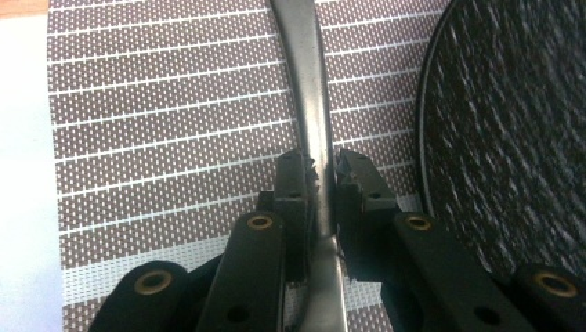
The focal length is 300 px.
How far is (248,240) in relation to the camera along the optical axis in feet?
0.211

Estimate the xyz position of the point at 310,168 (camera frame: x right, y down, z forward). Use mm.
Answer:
(5, 0, 94)

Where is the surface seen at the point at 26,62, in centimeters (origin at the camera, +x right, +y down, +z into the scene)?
(-10.1, -3.9, 11.3)

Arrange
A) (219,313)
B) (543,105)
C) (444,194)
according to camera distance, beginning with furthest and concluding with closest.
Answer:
(543,105) > (444,194) > (219,313)

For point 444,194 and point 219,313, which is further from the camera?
point 444,194

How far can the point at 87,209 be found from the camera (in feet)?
0.337

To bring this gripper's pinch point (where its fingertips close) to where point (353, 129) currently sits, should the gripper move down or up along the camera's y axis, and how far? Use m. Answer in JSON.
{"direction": "up", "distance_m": 0.022}

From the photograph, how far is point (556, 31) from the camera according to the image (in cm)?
11.8

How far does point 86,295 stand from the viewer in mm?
97

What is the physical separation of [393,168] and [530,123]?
0.053m

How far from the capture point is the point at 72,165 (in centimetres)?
10.6

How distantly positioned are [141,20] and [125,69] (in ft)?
0.077

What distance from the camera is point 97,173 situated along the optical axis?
0.347ft

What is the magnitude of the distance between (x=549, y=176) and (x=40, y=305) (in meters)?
0.179

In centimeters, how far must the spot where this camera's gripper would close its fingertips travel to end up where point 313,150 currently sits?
2.0

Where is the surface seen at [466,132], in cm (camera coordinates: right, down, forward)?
(5.9, -1.2, 10.2)

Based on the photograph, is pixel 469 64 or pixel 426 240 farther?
pixel 469 64

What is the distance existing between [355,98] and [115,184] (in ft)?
0.312

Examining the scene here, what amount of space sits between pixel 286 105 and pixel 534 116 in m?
0.093

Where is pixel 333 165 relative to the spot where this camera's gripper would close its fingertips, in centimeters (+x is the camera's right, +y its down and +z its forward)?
(0.4, -0.8, -1.6)

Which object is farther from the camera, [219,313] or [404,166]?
[404,166]

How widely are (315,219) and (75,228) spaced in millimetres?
82

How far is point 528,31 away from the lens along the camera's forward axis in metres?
0.115

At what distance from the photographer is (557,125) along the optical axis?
4.46 inches

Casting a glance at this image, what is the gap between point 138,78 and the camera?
11.5 centimetres

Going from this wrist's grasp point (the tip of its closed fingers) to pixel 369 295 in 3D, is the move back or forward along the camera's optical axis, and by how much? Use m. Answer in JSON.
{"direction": "back", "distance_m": 0.018}

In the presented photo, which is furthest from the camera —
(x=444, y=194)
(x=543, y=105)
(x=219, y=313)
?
(x=543, y=105)
